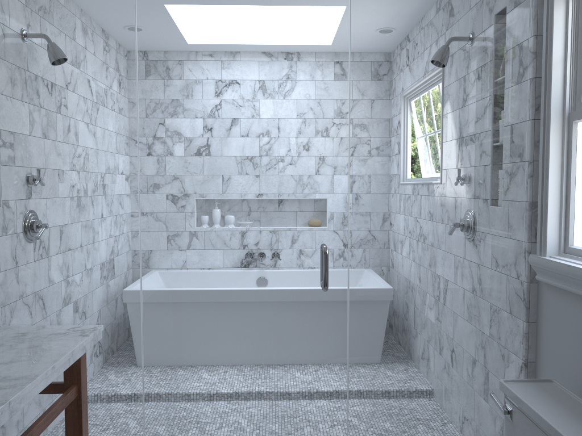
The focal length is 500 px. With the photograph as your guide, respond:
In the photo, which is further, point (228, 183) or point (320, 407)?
point (228, 183)

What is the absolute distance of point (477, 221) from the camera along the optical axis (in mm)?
4927

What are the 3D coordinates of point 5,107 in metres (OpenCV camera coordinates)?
(-2.87, -1.11, 5.06)

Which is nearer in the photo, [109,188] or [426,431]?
[426,431]

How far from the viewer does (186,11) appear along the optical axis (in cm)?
683

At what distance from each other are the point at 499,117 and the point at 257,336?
3384 millimetres

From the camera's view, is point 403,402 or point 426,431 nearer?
point 426,431

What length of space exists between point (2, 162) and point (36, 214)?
600 mm

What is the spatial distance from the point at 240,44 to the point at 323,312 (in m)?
3.84

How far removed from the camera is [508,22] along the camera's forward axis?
218 inches

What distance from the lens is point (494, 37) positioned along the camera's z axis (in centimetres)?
558

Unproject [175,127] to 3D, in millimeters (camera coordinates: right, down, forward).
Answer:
(-1495, -1177, 6545)

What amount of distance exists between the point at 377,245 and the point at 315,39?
116 inches

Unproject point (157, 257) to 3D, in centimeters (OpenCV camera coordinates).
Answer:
(-159, 47, 597)

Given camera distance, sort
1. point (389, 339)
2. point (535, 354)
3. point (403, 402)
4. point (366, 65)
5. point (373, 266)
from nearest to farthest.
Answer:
point (535, 354), point (403, 402), point (389, 339), point (373, 266), point (366, 65)

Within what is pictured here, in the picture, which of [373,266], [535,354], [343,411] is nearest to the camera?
[535,354]

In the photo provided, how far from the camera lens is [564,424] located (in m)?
1.43

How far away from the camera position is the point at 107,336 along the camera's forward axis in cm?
522

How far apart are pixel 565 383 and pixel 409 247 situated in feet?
12.9

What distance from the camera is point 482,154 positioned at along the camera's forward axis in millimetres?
5188

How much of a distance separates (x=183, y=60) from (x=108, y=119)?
1408 millimetres

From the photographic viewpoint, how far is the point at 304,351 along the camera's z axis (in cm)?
497

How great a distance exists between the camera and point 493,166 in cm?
508
